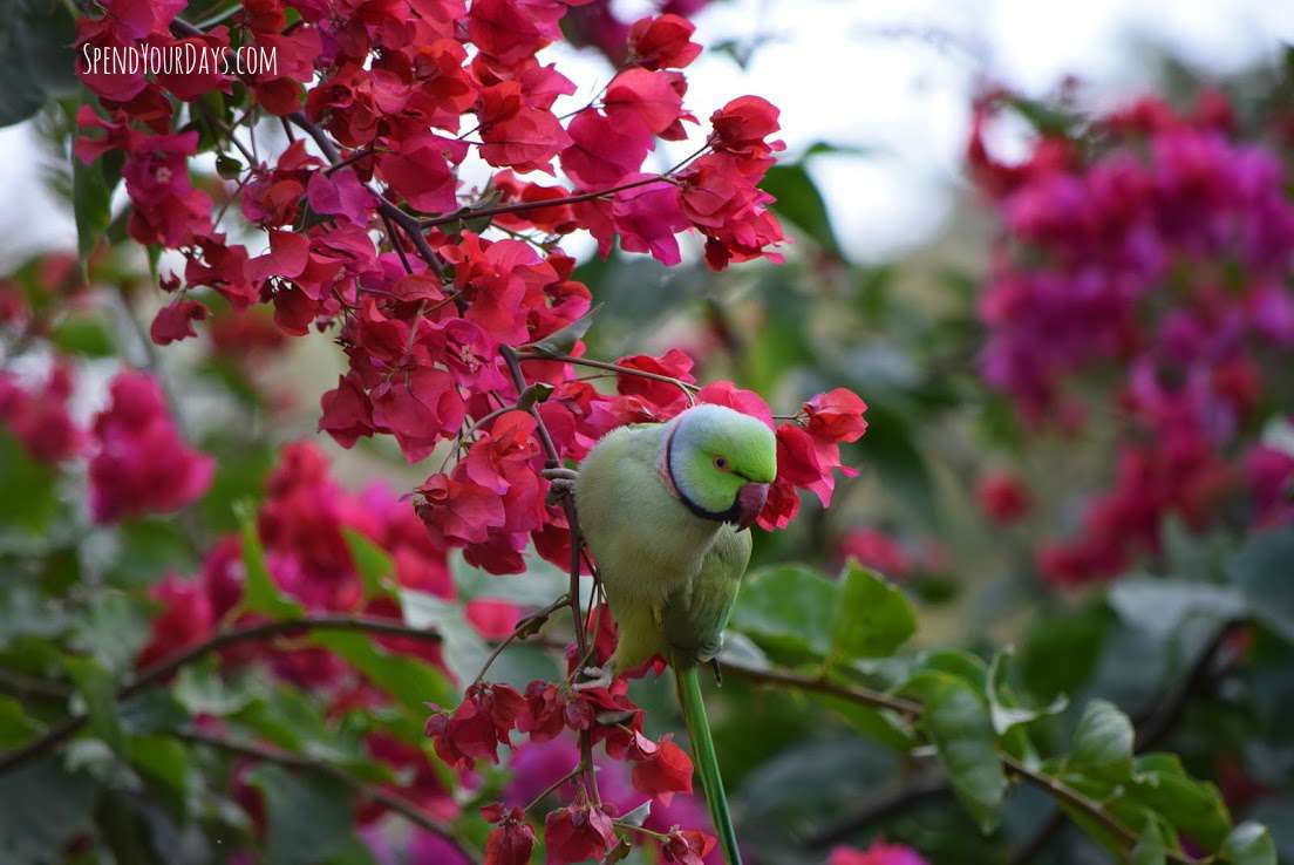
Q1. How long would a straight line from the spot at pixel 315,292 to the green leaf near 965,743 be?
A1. about 40.1 centimetres

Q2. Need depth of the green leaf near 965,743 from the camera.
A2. about 107.6 centimetres

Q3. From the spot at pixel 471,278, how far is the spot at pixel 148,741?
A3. about 46.6 centimetres

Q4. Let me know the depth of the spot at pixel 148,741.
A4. about 124.8 centimetres

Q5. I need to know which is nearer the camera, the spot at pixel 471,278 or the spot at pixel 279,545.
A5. the spot at pixel 471,278

